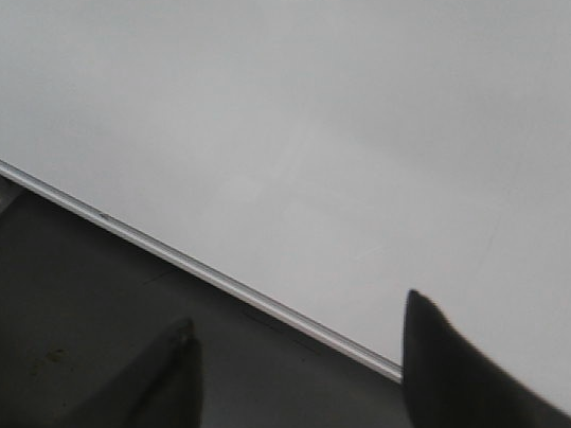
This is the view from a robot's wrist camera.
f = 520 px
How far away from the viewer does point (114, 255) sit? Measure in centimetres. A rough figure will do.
In this image, the depth of point (114, 255) is roughly 131cm.
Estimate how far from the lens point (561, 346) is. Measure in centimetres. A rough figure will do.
Point (561, 346) has a depth from the camera of 41cm.
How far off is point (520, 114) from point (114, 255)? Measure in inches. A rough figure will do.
The real-world distance between point (114, 255) and point (520, 114) is approximately 45in.
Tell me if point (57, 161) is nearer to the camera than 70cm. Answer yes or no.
Yes.
